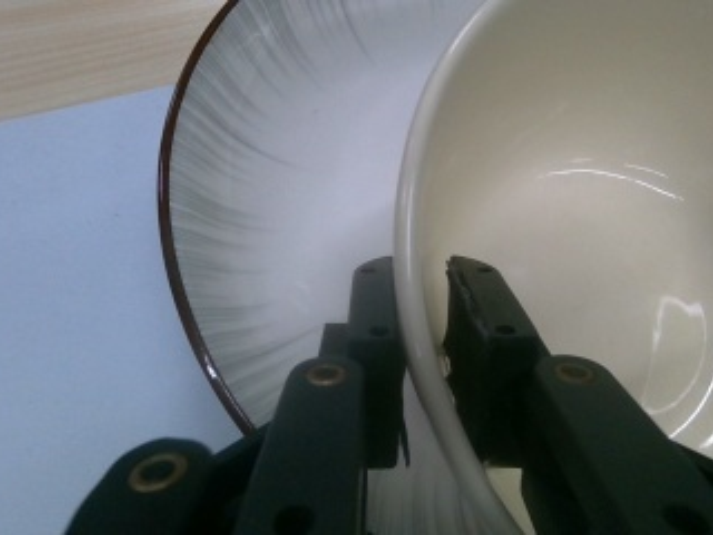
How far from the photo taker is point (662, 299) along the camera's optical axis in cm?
11.3

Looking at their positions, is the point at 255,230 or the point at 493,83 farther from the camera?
the point at 255,230

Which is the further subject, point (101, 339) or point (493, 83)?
point (101, 339)

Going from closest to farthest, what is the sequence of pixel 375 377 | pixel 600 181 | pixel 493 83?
pixel 375 377 < pixel 493 83 < pixel 600 181

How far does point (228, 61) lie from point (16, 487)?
4.22 inches

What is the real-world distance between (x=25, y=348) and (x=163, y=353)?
0.101 feet

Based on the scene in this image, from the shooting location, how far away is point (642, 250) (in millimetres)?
115

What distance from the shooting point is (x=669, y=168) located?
4.26 inches

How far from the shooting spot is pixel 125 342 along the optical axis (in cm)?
11.9

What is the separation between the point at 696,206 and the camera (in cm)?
10.8

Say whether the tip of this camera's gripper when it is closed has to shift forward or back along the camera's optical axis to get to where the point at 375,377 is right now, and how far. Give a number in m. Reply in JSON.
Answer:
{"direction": "back", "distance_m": 0.040}

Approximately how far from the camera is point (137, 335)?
0.12m

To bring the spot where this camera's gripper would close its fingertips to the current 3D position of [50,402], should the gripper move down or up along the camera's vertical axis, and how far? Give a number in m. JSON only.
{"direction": "down", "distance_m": 0.024}

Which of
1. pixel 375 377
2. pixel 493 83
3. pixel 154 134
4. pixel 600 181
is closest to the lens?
pixel 375 377

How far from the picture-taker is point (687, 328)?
0.363 feet

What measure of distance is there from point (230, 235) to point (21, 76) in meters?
0.11

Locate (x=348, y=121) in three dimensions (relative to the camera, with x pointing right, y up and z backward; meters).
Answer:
(-0.002, 0.042, -0.140)

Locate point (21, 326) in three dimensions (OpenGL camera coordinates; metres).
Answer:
(-0.079, -0.014, -0.116)

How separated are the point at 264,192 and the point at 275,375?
4.7cm

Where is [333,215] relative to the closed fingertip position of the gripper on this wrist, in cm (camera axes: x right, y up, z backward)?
(-2.1, 2.1, -2.0)

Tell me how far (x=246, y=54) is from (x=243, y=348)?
0.07 metres

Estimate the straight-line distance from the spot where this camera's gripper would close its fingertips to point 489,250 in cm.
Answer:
2.0

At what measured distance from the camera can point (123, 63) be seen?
167mm

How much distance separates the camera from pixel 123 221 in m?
0.13

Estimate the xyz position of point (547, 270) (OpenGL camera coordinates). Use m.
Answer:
(0.046, -0.001, -0.115)

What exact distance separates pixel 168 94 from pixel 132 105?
0.034 feet
